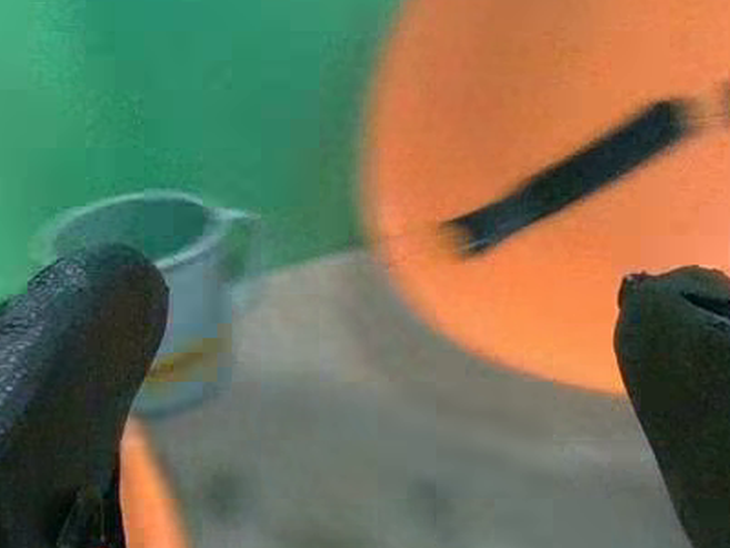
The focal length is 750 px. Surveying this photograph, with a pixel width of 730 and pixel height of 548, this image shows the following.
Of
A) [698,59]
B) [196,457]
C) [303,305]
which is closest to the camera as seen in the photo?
[698,59]

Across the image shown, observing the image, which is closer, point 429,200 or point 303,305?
point 429,200

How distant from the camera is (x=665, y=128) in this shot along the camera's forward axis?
268mm

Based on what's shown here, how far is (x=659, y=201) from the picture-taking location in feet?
0.887

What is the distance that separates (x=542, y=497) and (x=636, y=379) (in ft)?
0.706

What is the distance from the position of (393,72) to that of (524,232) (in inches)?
2.97

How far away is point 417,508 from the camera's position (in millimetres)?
301

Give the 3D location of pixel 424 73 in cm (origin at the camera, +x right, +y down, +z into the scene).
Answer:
(2.2, -7.3, 27.3)

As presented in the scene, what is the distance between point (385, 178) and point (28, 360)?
211 mm

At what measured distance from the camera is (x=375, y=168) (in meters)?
0.272

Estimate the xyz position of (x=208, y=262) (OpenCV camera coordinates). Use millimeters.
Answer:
(-69, -5, 330)

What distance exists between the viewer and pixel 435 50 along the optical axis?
272mm

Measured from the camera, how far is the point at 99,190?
15.69 inches

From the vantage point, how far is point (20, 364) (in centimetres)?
6.8

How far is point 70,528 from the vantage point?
0.240ft

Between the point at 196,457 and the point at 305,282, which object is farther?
the point at 305,282

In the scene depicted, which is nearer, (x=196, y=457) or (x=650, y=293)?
(x=650, y=293)

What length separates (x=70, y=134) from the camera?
0.380 metres

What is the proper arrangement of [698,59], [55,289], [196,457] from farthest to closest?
[196,457]
[698,59]
[55,289]

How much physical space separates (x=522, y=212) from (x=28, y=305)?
0.218 m

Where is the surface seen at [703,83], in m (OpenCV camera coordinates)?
(0.119, -0.067, 0.267)

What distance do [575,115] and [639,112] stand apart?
2.2 centimetres

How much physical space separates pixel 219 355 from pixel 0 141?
157 mm
